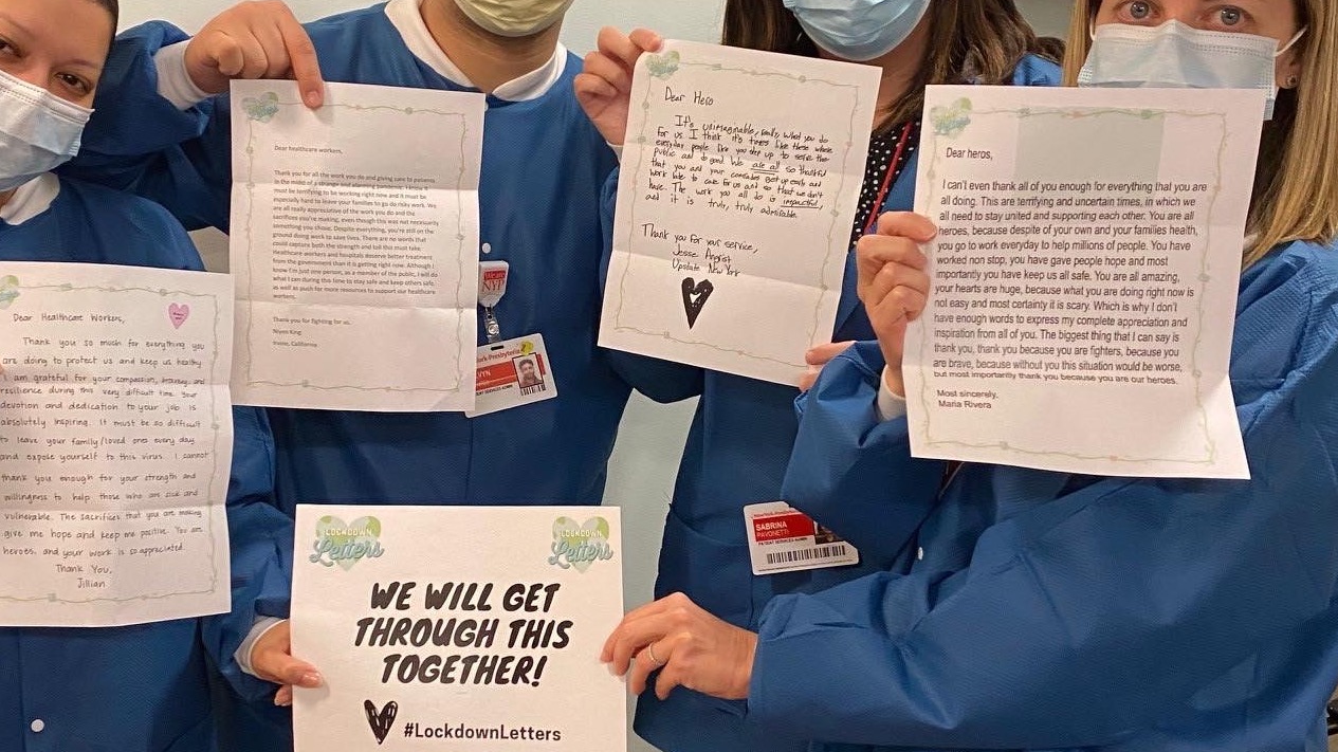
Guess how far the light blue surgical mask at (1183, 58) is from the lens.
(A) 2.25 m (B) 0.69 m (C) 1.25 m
C
